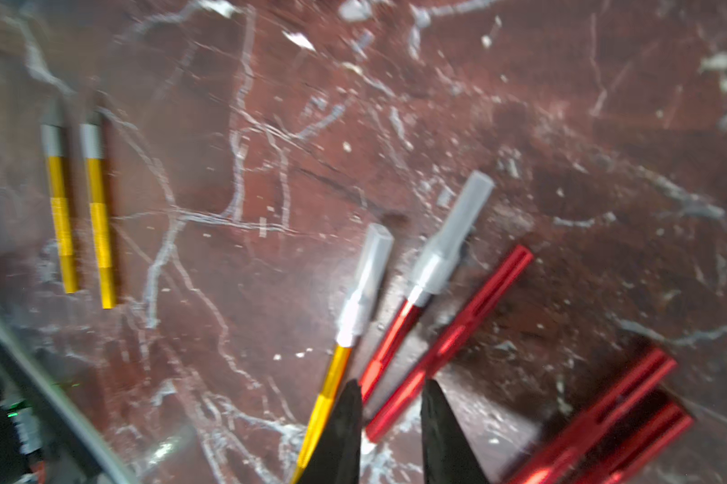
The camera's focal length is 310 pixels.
> What offset, measured in the gripper's frame, separates the fingertips from the red knife? Tell me briefly.
Estimate: 2.1 cm right, 0.5 cm up and 1.6 cm forward.
